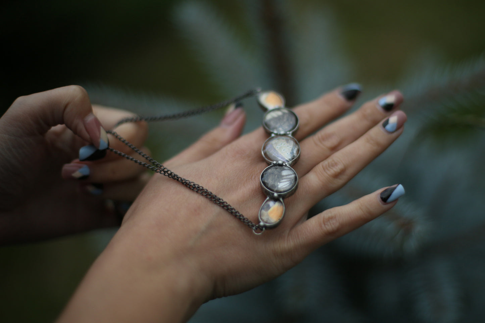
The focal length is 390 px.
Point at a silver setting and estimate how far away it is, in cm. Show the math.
Position in the image: (283, 163)
Edges: (274, 227), (279, 94)
Span in the image = sqrt((279 - 274)^2 + (227 - 94)^2) = 133 px
Physical span ≈ 7.0 cm
Distance from the camera = focal length * physical span / span in the image = 390 * 7.0 / 133 = 20.5 cm
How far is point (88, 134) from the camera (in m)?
0.20
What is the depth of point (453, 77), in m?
0.22
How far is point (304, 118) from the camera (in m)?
0.23
